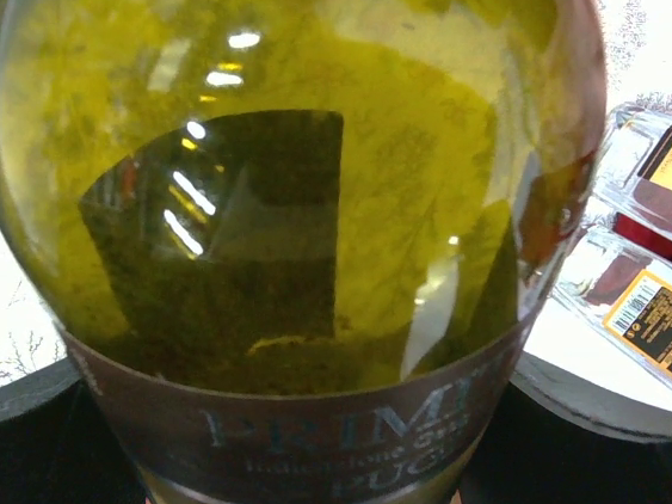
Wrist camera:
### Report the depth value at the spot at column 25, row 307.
232 mm from the camera.

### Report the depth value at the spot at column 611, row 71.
323 mm from the camera.

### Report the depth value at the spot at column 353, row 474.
61 mm from the camera.

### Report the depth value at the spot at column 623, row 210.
329 mm from the camera.

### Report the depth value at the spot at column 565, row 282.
380 mm from the camera.

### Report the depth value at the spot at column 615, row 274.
352 mm from the camera.

